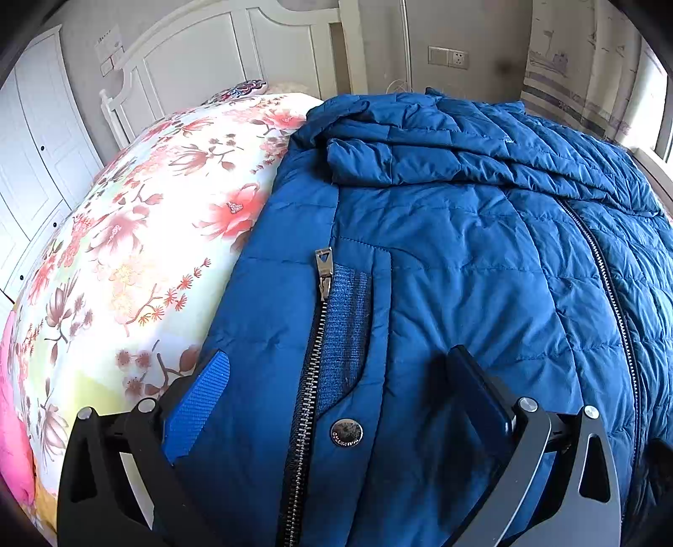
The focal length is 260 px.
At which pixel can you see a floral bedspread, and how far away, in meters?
[139,252], 0.162 meters

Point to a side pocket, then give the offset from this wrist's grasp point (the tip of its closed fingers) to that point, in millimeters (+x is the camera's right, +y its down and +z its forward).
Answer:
[348, 319], offset (6, -16, -12)

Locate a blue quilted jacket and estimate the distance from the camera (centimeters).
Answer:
(462, 261), 12.3 centimeters

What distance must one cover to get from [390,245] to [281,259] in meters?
0.061

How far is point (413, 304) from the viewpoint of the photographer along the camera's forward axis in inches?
4.57

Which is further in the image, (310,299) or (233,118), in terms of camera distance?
(233,118)

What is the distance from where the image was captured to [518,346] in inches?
3.53

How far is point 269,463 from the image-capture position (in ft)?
0.269

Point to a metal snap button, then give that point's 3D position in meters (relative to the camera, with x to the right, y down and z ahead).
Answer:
(346, 433), at (0.004, 0.060, 0.088)

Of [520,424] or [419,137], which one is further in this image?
[419,137]

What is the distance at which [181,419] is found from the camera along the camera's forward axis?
63 millimetres

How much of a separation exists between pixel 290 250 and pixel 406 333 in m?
0.079

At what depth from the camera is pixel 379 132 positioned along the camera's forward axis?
0.594 feet

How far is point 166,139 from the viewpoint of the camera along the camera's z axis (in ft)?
0.838

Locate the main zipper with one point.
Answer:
(609, 294)

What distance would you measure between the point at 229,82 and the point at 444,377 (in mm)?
1251

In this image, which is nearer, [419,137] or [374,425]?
[374,425]

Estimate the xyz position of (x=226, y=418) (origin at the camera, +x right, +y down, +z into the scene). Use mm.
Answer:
(-48, 59, 92)

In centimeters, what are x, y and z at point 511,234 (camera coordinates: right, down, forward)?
(10.3, -2.7, 12.7)

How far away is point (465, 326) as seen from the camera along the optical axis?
0.338ft

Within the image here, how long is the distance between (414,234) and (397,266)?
0.080 feet

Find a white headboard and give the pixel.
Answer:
(219,55)

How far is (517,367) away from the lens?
8.5cm
